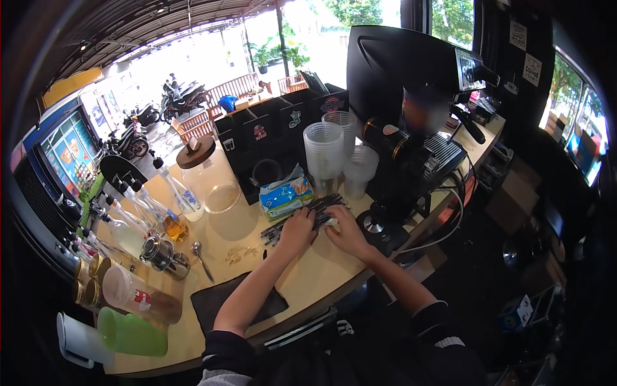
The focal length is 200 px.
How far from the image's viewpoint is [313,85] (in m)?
0.536

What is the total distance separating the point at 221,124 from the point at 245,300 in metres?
0.461

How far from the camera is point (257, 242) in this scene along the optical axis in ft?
1.688

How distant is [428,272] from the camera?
1.046 metres

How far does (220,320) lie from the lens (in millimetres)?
284

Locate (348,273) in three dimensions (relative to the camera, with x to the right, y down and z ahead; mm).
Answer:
(84, 176, 437)

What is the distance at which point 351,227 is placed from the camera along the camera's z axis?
0.434m

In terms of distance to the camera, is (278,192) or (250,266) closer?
(250,266)

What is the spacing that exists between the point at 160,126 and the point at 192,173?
7.642 meters

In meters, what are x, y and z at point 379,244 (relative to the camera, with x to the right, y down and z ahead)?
(0.170, 0.114, 0.474)

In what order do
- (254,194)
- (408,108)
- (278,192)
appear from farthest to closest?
(254,194)
(278,192)
(408,108)

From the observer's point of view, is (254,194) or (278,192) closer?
(278,192)

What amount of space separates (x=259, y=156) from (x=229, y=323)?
0.446 metres

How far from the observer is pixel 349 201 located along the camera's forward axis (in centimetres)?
57.6

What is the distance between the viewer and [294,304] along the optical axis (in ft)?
1.308

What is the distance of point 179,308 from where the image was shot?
382mm

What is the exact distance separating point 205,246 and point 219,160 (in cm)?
31.7

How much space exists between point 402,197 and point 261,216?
399 mm

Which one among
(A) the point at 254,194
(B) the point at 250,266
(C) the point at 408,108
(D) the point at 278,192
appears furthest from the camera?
(A) the point at 254,194

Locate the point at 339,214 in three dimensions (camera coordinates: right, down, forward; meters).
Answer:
(0.062, 0.034, 0.452)

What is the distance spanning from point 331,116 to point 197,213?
1.661 ft

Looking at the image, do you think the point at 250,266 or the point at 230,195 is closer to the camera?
the point at 250,266

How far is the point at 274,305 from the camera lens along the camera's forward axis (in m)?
0.395
